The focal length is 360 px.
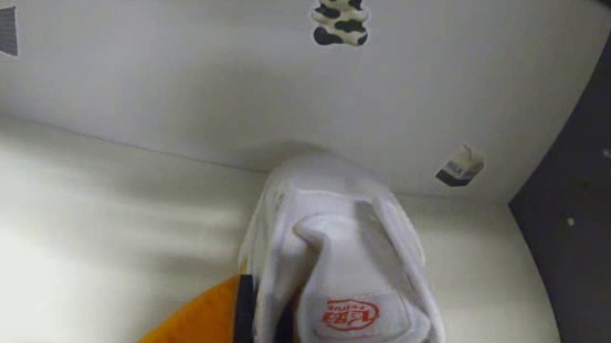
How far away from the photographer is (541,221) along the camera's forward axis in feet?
0.78

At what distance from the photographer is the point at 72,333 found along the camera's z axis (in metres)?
0.14

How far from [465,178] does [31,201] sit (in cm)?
32.4

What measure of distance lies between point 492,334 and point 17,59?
1.367 feet

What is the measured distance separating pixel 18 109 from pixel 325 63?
0.27 m

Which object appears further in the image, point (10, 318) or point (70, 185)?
point (70, 185)

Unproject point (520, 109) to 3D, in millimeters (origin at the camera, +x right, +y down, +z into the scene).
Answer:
(159, -43, 220)

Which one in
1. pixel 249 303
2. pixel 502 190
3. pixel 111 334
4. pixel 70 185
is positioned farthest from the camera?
pixel 502 190

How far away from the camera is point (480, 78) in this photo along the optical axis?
0.20 m

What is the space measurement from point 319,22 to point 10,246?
24.6cm

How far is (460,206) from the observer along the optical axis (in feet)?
0.92

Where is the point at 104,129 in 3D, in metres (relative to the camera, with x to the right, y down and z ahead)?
(-0.157, -0.033, 0.243)

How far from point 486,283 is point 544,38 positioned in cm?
19.5

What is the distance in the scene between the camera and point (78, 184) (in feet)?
0.70

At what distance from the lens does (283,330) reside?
106 mm

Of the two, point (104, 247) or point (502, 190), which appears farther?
point (502, 190)

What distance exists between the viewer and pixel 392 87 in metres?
0.21

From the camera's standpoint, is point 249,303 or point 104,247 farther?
point 104,247

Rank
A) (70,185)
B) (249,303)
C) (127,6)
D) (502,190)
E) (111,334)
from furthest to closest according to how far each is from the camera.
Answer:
1. (502,190)
2. (70,185)
3. (127,6)
4. (111,334)
5. (249,303)

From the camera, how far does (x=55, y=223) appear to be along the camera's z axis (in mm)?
184

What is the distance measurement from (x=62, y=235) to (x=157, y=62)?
0.469 feet

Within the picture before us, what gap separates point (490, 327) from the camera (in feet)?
0.64

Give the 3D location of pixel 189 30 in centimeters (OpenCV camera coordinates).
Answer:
(-6.9, -9.5, 18.7)
